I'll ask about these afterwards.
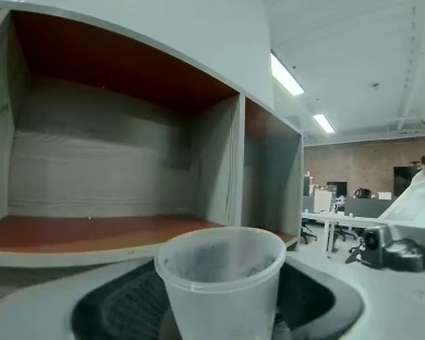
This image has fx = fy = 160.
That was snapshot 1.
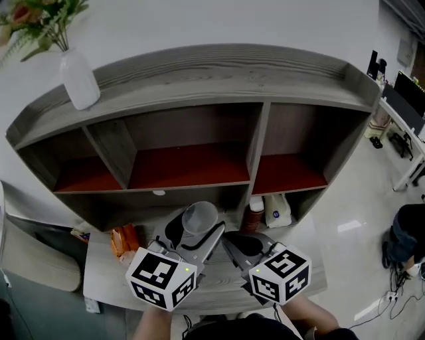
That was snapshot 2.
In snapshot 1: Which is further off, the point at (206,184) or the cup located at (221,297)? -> The point at (206,184).
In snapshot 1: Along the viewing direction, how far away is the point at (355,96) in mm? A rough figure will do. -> 2229 mm.
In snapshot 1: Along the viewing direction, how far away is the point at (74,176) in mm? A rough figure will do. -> 197 mm.
